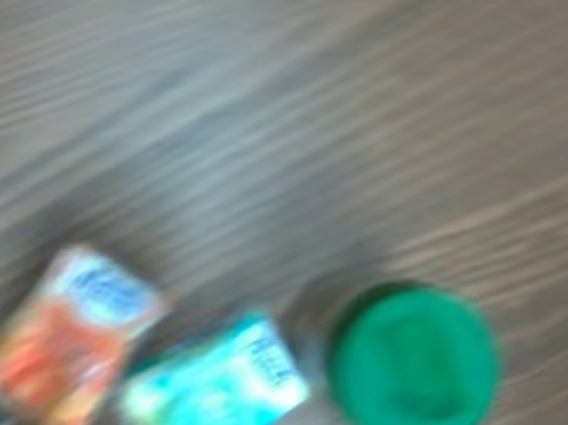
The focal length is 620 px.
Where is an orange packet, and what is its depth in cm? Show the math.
Pixel: (59, 353)
Endpoints: (20, 414), (120, 268)
Span in pixels = √((120 − 20)² + (414 − 268)²) = 177 px
Actual span ≈ 7.8 cm
Distance from the camera = focal length × actual span / span in pixels = 620 × 7.8 / 177 = 27.3 cm
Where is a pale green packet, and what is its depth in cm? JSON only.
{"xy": [225, 384], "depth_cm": 27.9}
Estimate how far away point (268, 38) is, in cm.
29.7
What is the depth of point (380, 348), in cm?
23.2
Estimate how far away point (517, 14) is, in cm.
31.3
